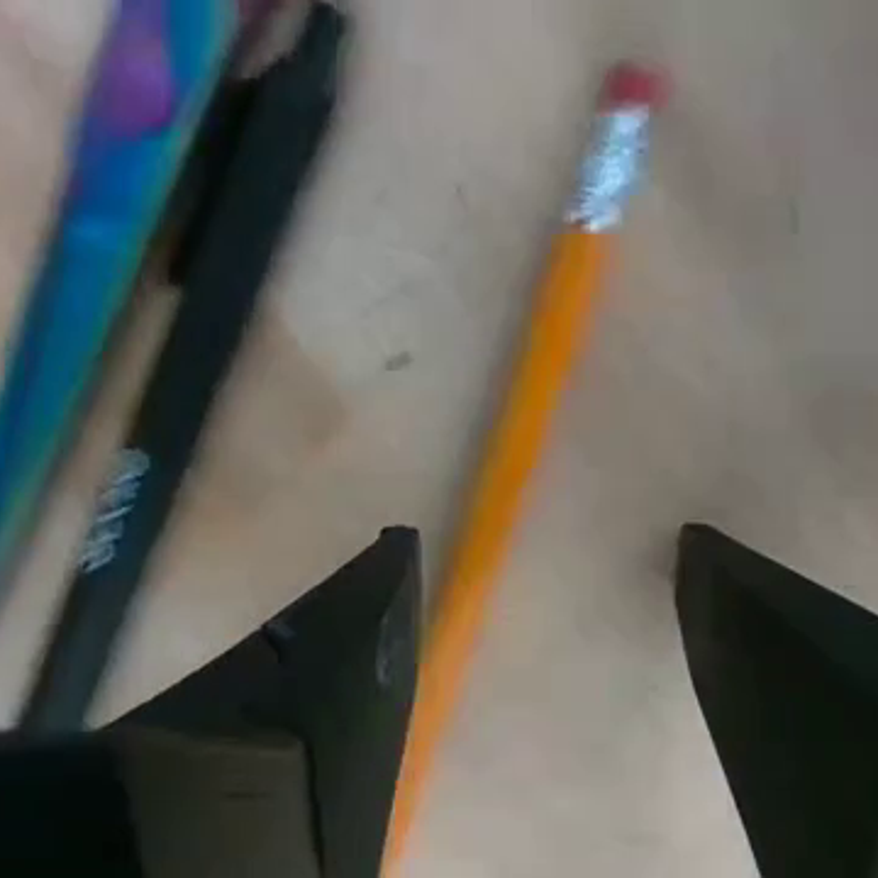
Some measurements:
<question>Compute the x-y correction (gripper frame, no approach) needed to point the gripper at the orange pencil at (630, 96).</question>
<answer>0.007 m right, 0.061 m up.</answer>
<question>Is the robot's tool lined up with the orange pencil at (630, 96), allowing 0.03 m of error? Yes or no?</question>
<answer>No.</answer>
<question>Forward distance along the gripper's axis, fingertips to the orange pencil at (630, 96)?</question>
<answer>Approx. 0.010 m.</answer>
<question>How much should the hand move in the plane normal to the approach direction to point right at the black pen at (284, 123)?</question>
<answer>0.036 m left, 0.058 m up.</answer>
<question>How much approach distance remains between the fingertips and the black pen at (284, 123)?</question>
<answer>Approx. 0.009 m.</answer>
